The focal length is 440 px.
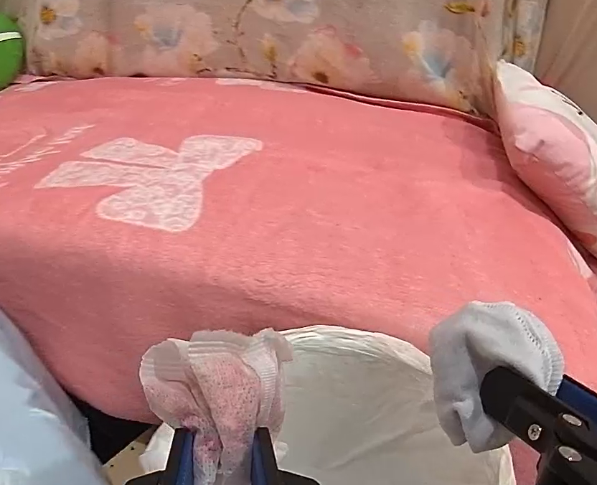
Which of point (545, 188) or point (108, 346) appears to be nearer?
point (108, 346)

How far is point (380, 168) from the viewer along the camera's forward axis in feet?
1.94

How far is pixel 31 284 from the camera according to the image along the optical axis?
401 mm

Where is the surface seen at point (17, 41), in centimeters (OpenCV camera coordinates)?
(-71.3, -59.4, 93.6)

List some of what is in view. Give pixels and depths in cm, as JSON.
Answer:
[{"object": "pink blanket", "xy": [250, 204], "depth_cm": 45.9}, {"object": "pink pillow", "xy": [572, 176], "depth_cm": 53.1}, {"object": "white bag-lined bin", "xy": [386, 434], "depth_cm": 36.8}, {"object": "blue sock", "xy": [487, 354], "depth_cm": 15.1}]

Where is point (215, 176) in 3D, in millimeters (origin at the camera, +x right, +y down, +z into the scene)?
(-94, -79, 506)

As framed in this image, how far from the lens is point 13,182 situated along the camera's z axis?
44.9cm

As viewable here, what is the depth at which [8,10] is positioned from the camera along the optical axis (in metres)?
0.91

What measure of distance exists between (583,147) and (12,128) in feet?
2.95

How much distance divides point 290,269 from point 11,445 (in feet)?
0.86

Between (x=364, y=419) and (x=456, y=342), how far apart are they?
0.800ft

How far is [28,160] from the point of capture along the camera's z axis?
514 mm

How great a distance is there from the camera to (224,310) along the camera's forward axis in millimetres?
372

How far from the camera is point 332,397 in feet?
1.22

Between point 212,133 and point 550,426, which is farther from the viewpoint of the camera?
point 212,133

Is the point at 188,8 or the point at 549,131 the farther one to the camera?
the point at 188,8

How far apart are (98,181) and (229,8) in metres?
0.59

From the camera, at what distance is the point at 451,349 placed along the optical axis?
163 millimetres
